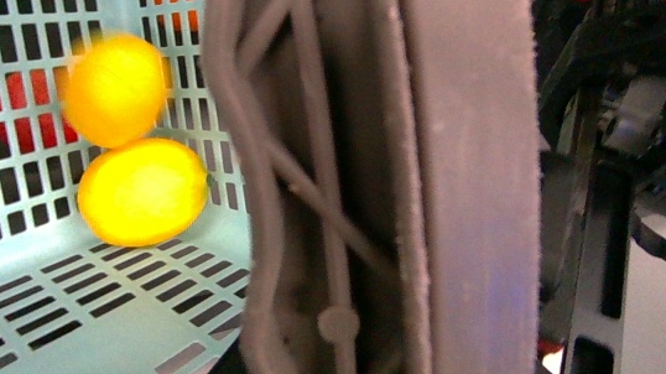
### Which direction, right or left, would a robot push the lemon at (x=142, y=191) to get it to the pale blue basket at (x=41, y=318)?
A. left
B. right
A.

### The spot occupied by the red fruit at (x=16, y=92) is where the pale blue basket at (x=41, y=318) needs to end up; what move in the camera's left/right, up/down and forward/back directions gets it there?
A. left: 3.3 cm, up: 11.9 cm, forward: 3.4 cm
B. left: 3.3 cm, down: 11.9 cm, forward: 3.4 cm
C. right: 3.3 cm, down: 11.9 cm, forward: 3.4 cm
D. right: 3.3 cm, up: 11.9 cm, forward: 3.4 cm
A.

### Is the lemon at (x=142, y=191) under 9.9 cm across?
A. Yes
B. No
A.

### Which way, up or down in the image, would the lemon at (x=142, y=191) have to slide to end up at the red fruit at (x=16, y=92)?
A. up
B. down
A.

